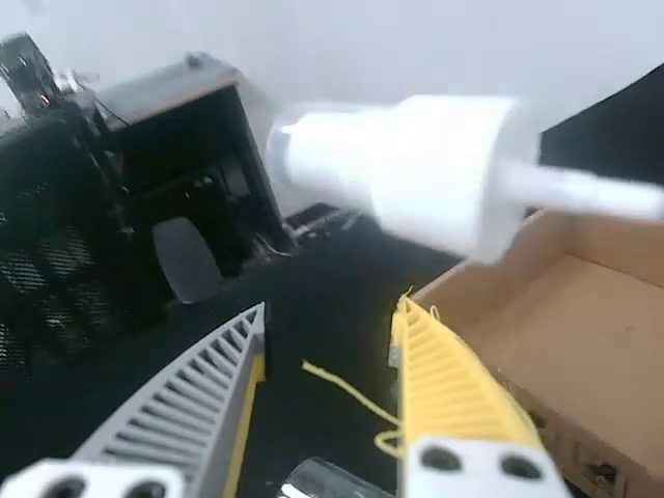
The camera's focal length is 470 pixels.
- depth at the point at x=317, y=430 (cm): 31.8
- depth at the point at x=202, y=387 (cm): 9.6
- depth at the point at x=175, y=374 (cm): 10.0
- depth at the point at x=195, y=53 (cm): 135.8
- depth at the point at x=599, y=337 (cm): 35.5
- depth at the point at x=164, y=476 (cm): 7.5
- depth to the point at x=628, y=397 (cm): 31.1
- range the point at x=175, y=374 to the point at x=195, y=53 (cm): 142.1
